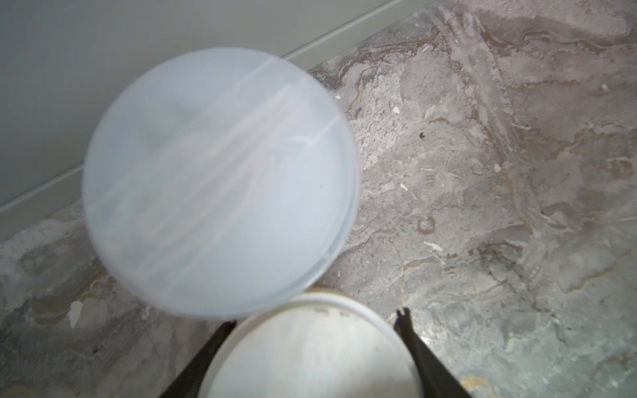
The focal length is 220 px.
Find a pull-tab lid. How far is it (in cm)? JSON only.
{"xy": [220, 185], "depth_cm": 6.0}
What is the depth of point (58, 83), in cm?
9.0
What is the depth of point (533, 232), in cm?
16.0
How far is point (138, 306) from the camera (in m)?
0.128
